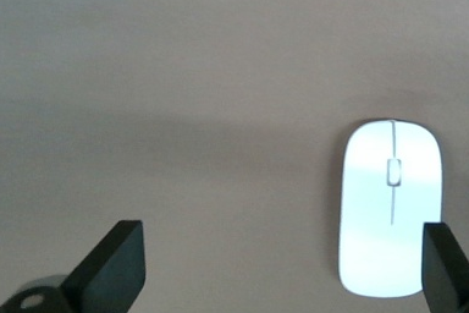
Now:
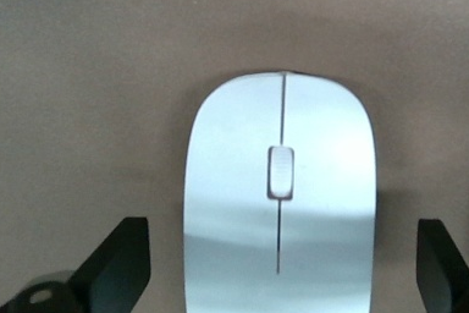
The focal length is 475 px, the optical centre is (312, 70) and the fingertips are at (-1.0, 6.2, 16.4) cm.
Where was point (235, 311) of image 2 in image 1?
[368, 244]
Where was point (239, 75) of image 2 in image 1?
[368, 121]
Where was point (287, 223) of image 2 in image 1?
[397, 198]
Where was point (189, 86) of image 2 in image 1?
[340, 126]
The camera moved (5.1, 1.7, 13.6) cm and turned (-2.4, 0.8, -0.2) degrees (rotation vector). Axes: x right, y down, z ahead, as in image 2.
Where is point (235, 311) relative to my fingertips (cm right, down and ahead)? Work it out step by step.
Match in image 1: (368, 244)
Lens distortion: small
Corrected for the turn = (368, 244) rotated by (2.4, -0.8, 0.2) degrees = (360, 222)
Shift in x = 360 - 235 = 125 px
Pixels from centre = 360 - 312 = 48 px
Depth = (focal length · move right - pixels from centre · move ahead) / shift = (475 · 5.1 - 48 · 13.6) / 125 = (2422.5 - 652.8) / 125 = 1769.7 / 125 = 14.2 cm
Right of the camera = (x - centre x) · depth / focal length = (235 - 312) · 14.2 / 475 = -2.3 cm
Down from the camera = (y - centre y) · depth / focal length = (311 - 70) · 14.2 / 475 = 7.2 cm
From the fingertips = (right, down, depth) - fingertips = (-2.3, 7.2, 14.2) - (-1.0, 6.2, 16.4) = (-1.3, 1.0, -2.2) cm
Between the fingers? yes
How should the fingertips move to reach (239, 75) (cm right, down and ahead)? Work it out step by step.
Match in image 1: (368, 121)
Lens distortion: small
Corrected for the turn = (368, 121) rotated by (2.4, -0.8, 0.2) degrees = (361, 101)
Shift in x = 361 - 239 = 122 px
Pixels from centre = 361 - 312 = 49 px
Depth = (focal length · move right - pixels from centre · move ahead) / shift = (475 · 5.1 - 49 · 13.6) / 122 = (2422.5 - 666.4) / 122 = 1756.1 / 122 = 14.4 cm
Right of the camera = (x - centre x) · depth / focal length = (239 - 312) · 14.4 / 475 = -2.2 cm
Down from the camera = (y - centre y) · depth / focal length = (75 - 70) · 14.4 / 475 = 0.2 cm
From the fingertips = (right, down, depth) - fingertips = (-2.2, 0.2, 14.4) - (-1.0, 6.2, 16.4) = (-1.2, -6.0, -2.0) cm
Between the fingers? no
